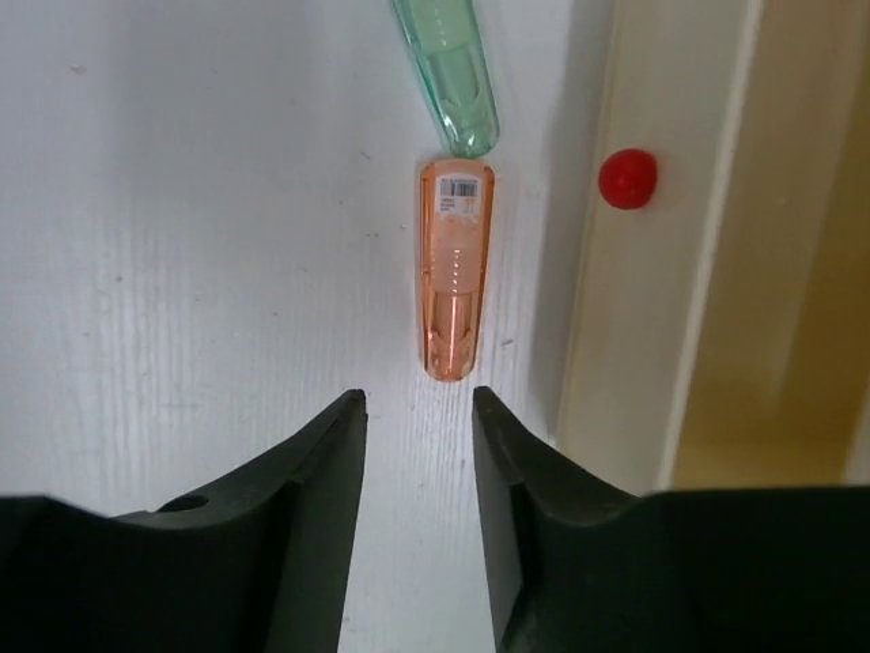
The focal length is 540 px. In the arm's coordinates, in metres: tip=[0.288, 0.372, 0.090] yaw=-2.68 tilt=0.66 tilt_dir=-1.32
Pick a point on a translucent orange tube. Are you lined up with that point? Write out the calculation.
Translucent orange tube: pixel (451, 272)
Going straight down, the gripper lands at: (399, 342)
Offset right in the image ≈ 0.019 m
Offset up in the image ≈ 0.029 m
Image right, in the arm's axes = (cos(yaw), sin(yaw)) = (cos(-2.68), sin(-2.68)) = (-0.895, -0.445)
Image up, in the arm's axes = (-sin(yaw), cos(yaw)) = (0.445, -0.895)
Move = offset right · image right + offset up · image up = 0.019 · (-0.895, -0.445) + 0.029 · (0.445, -0.895) = (-0.004, -0.034) m
Goal = tip + move = (0.288, 0.372) + (-0.004, -0.034) = (0.284, 0.338) m
Length of the move = √((-0.004)² + (-0.034)²) = 0.034 m
Lined up (within 0.02 m)? 0.034 ≥ 0.02, so no
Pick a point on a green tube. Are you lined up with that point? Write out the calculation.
Green tube: pixel (446, 70)
Going straight down, the gripper lands at: (399, 342)
Offset right in the image ≈ 0.019 m
Offset up in the image ≈ 0.099 m
Image right, in the arm's axes = (cos(yaw), sin(yaw)) = (cos(-2.68), sin(-2.68)) = (-0.895, -0.445)
Image up, in the arm's axes = (-sin(yaw), cos(yaw)) = (0.445, -0.895)
Move = offset right · image right + offset up · image up = 0.019 · (-0.895, -0.445) + 0.099 · (0.445, -0.895) = (0.027, -0.097) m
Goal = tip + move = (0.288, 0.372) + (0.027, -0.097) = (0.315, 0.275) m
Length of the move = √(0.027² + (-0.097)²) = 0.101 m
Lined up (within 0.02 m)? 0.101 ≥ 0.02, so no
